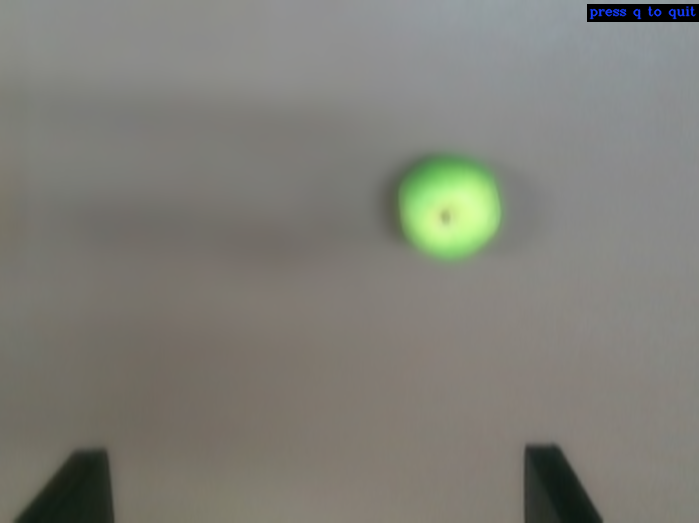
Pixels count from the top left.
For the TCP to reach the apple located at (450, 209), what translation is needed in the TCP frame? The three-part move needed to put the fingertips on the apple located at (450, 209) is 0.077 m right, 0.016 m up and 0.354 m forward.
